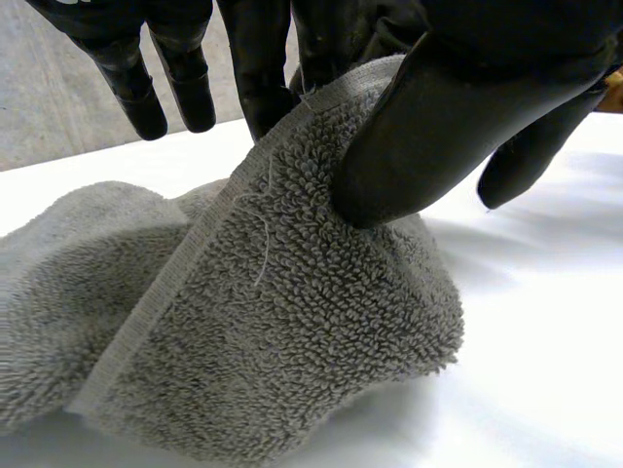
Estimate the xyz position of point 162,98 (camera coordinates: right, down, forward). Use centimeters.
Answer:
(-28.0, -25.7, 70.8)

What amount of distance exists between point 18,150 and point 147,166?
23.2cm

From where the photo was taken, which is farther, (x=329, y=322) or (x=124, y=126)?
(x=124, y=126)

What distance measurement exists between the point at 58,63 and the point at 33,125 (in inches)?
4.10

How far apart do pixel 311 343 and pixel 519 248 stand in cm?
22.9

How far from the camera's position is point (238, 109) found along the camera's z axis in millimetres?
812

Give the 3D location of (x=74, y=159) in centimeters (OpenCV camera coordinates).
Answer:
(-38.9, -12.7, 62.0)

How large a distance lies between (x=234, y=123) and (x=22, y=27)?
355 millimetres

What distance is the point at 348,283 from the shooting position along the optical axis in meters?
0.118

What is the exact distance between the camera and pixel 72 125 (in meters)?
0.630

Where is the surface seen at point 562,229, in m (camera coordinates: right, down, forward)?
(0.201, -0.006, 0.305)

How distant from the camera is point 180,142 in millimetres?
665

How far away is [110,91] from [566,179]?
2.260 ft

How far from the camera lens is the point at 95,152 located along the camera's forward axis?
64.9cm

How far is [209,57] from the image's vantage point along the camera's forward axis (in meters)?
0.741

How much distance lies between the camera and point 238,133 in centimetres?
69.4

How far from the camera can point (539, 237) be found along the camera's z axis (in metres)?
0.296

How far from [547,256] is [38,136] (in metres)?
0.714

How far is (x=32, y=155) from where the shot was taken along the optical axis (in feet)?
1.993
